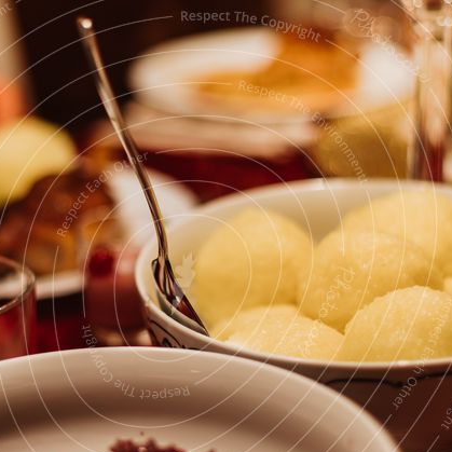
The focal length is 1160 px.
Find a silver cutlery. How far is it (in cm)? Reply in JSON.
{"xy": [132, 152], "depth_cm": 51.2}
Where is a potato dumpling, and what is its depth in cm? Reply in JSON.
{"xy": [413, 328], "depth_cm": 46.6}
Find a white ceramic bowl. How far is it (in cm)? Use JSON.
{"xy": [84, 422], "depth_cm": 48.8}
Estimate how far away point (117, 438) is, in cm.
48.4
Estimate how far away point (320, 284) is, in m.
0.520
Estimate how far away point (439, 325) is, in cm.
46.6
